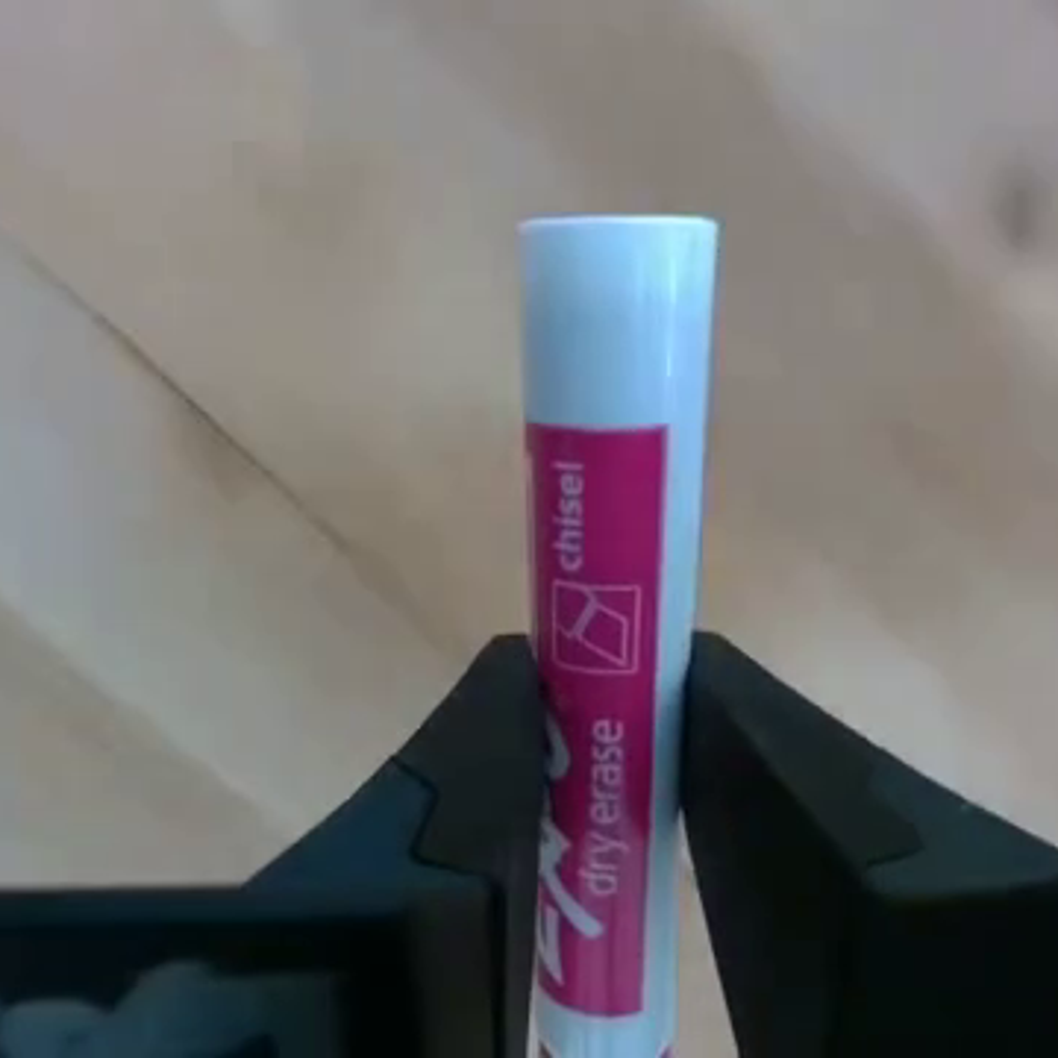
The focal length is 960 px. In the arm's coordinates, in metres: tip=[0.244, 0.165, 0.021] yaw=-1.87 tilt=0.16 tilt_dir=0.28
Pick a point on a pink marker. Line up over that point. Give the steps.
Pink marker: pixel (609, 589)
Spot straight below the gripper: (625, 683)
Offset right in the image ≈ -0.002 m
Offset up in the image ≈ 0.016 m
Image right, in the arm's axes = (cos(yaw), sin(yaw)) = (cos(-1.87), sin(-1.87)) = (-0.295, -0.956)
Image up, in the arm's axes = (-sin(yaw), cos(yaw)) = (0.956, -0.295)
Move = offset right × image right + offset up × image up = -0.002 × (-0.295, -0.956) + 0.016 × (0.956, -0.295) = (0.016, -0.003) m
Target = tip + move = (0.244, 0.165) + (0.016, -0.003) = (0.260, 0.162) m
Distance to move = √(0.016² + (-0.003)²) = 0.016 m
Lined up already (within 0.02 m)? 0.016 < 0.02, so yes
